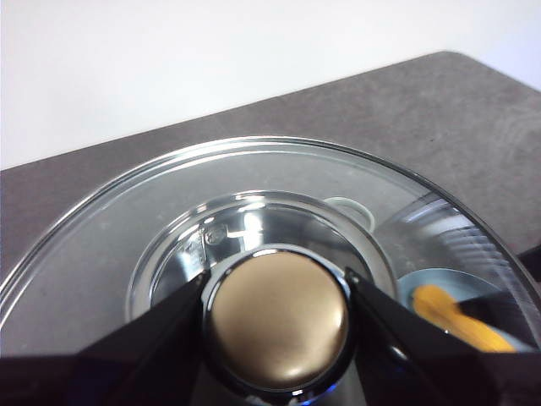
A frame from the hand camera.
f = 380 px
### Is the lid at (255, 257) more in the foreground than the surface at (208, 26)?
yes

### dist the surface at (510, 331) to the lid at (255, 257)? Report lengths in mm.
121 millimeters

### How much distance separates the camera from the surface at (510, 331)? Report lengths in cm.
16.0 centimeters

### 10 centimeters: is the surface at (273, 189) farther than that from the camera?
yes

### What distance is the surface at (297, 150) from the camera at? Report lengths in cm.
20.7 centimeters

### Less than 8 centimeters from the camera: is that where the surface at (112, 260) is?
no

